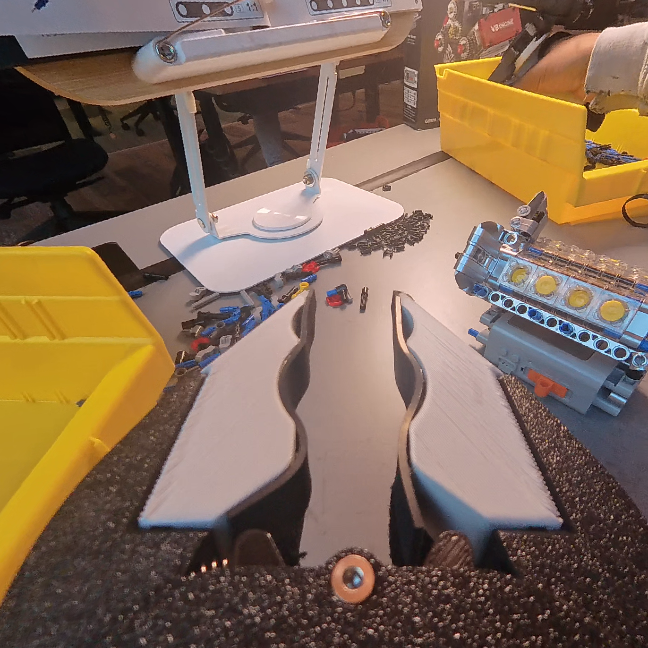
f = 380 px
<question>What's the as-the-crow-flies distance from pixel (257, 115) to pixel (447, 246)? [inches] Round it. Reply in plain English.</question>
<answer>The estimated distance from pixel (447, 246) to pixel (257, 115) is 90 inches.</answer>
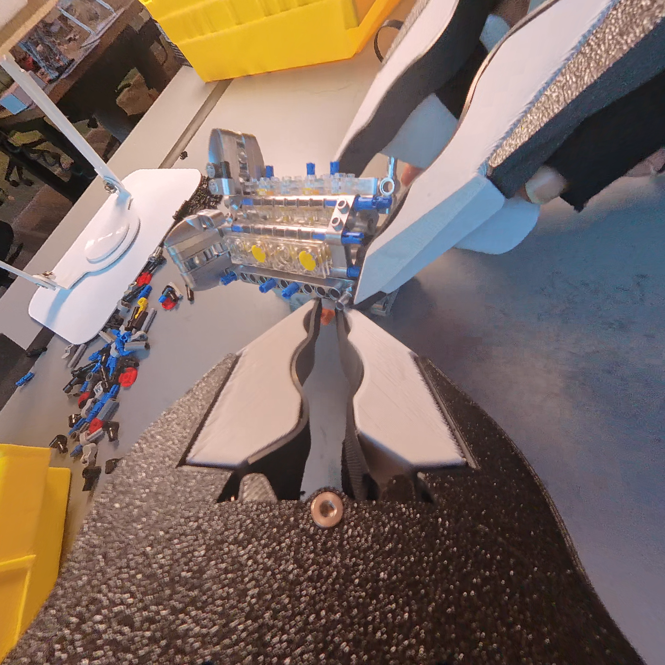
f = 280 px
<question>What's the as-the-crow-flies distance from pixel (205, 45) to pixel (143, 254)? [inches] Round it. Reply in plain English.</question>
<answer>The estimated distance from pixel (143, 254) to pixel (205, 45) is 12 inches.</answer>
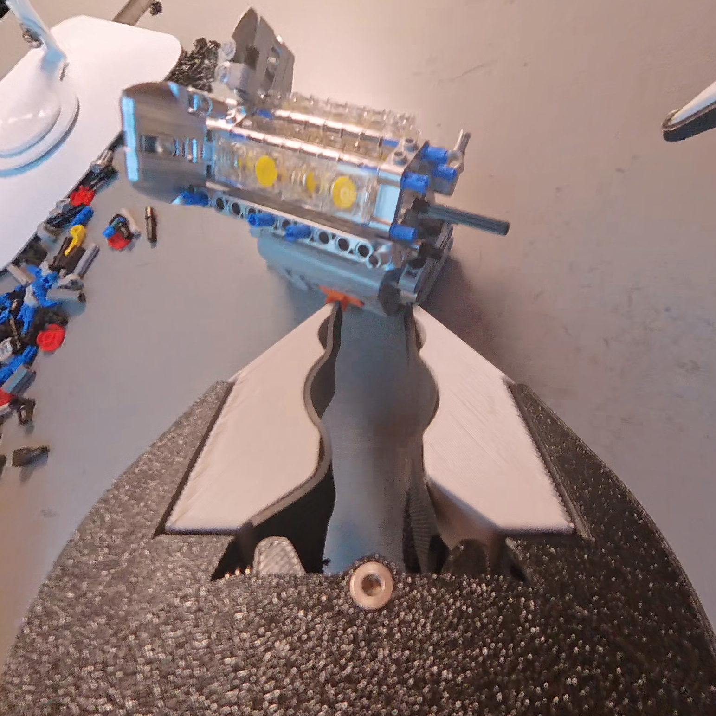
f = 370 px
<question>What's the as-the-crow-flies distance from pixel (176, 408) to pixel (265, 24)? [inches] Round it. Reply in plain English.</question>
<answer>The estimated distance from pixel (265, 24) to pixel (176, 408) is 7 inches.</answer>
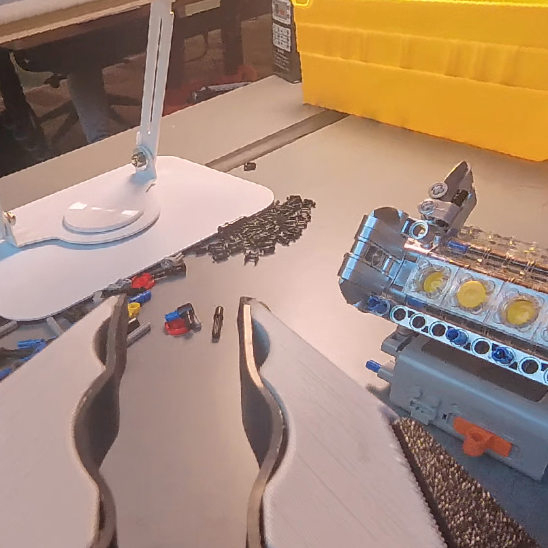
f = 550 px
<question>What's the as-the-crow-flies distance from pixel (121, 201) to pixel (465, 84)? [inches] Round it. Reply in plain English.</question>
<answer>The estimated distance from pixel (465, 84) to pixel (121, 201) is 11 inches.</answer>
